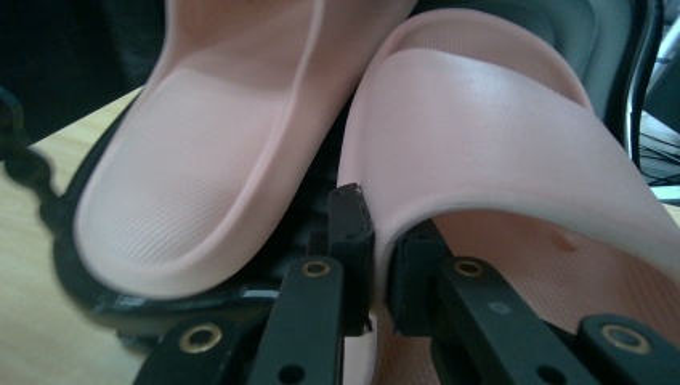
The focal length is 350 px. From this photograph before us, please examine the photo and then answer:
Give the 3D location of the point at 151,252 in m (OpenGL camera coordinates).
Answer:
(-0.072, -0.023, -0.133)

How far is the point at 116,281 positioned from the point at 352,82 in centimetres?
14.2

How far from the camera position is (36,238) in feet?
0.985

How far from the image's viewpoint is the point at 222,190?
0.474ft

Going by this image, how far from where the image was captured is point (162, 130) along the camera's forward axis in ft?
0.548

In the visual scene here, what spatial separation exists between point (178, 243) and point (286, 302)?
9.0 cm

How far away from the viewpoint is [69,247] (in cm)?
16.2

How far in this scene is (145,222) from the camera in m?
0.137

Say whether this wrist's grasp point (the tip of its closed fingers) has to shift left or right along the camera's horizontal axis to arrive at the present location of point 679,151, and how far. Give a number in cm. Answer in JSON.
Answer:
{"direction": "right", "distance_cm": 29.2}

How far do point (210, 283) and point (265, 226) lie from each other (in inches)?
1.21

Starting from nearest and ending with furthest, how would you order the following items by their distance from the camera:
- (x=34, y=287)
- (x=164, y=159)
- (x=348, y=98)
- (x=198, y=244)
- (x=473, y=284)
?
(x=473, y=284), (x=198, y=244), (x=164, y=159), (x=348, y=98), (x=34, y=287)

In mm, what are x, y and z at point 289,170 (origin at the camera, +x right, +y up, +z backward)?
(-22, 9, -156)

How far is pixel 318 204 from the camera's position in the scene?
183 mm

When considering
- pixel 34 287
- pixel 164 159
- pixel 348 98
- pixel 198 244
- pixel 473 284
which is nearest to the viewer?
pixel 473 284

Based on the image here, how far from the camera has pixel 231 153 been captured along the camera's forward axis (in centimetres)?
15.8

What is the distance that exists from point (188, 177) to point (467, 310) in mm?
127

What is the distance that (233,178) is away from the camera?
0.148m

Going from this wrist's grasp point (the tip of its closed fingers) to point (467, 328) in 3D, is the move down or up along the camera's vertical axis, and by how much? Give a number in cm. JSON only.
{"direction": "down", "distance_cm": 1.6}

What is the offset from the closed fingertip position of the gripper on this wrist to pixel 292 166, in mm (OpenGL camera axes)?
(-30, 18, -45)

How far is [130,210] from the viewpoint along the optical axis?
14.0cm

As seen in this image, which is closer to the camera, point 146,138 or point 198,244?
point 198,244

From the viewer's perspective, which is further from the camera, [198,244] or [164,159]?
[164,159]

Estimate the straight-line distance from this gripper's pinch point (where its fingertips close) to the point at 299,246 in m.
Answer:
0.064

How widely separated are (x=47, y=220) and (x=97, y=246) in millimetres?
50

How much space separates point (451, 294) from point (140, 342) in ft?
0.785

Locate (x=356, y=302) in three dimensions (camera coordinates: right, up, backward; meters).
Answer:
(0.004, -0.025, -0.078)

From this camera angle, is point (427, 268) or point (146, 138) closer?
point (427, 268)
